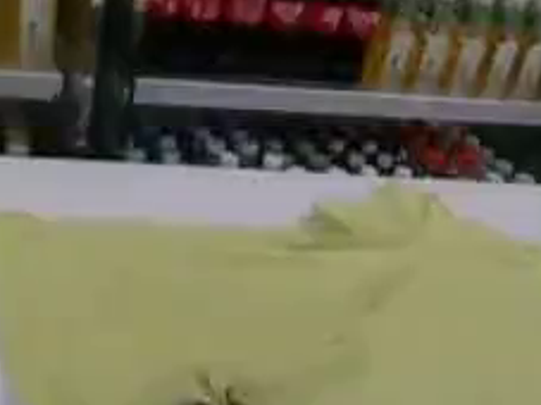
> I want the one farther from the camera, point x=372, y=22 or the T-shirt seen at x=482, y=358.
point x=372, y=22
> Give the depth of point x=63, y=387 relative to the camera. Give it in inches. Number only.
15.9
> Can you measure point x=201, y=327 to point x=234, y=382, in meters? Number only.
0.055
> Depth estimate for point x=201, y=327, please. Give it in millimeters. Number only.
488
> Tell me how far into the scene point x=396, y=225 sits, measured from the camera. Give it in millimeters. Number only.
713
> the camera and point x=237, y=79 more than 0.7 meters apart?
Yes
